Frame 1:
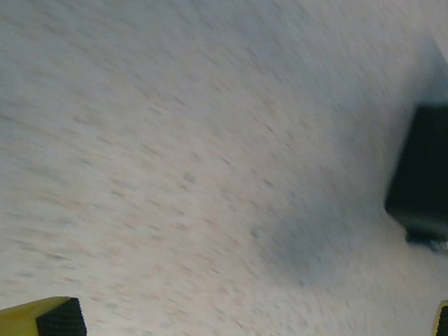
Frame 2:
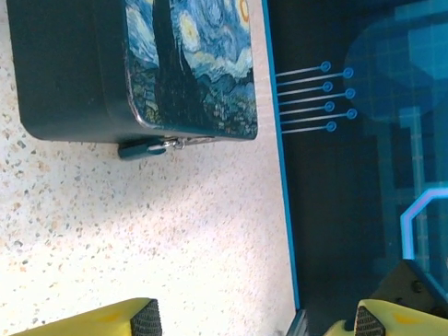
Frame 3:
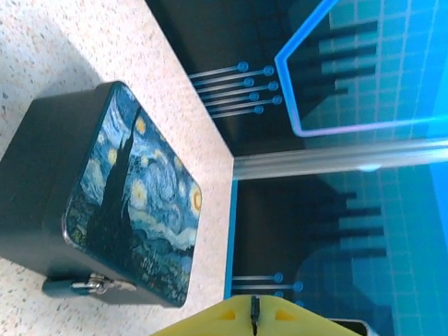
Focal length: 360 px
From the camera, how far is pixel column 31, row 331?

Around 26.3 centimetres.

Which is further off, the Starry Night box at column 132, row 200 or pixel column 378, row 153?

Pixel column 378, row 153.

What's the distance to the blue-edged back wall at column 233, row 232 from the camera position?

Around 77.7 centimetres.

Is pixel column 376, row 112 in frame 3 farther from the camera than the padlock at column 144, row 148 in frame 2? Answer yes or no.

Yes.

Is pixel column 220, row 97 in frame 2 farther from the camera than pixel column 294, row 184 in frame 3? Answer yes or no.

No.

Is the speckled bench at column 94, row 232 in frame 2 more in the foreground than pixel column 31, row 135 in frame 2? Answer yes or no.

No.

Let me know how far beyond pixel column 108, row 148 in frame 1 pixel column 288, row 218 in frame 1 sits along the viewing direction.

Around 8.4 centimetres.

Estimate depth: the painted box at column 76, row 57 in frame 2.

Around 18.0 centimetres.

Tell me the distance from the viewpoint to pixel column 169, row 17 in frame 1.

Around 18.7 centimetres.

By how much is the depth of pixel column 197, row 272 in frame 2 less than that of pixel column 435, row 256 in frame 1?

9.3 centimetres.

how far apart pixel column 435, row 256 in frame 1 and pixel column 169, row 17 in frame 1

Around 44.1 centimetres.

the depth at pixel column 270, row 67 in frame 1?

Around 23.3 centimetres.

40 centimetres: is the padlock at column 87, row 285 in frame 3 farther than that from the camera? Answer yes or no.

No.

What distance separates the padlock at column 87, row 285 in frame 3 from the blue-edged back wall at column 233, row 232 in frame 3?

Around 52.5 centimetres.

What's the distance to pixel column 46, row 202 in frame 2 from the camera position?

Around 20.7 centimetres.

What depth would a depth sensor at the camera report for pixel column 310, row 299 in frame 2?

Around 71.6 centimetres.

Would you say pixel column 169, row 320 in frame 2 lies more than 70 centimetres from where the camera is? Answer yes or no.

No.

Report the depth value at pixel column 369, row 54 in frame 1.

Around 30.0 centimetres.

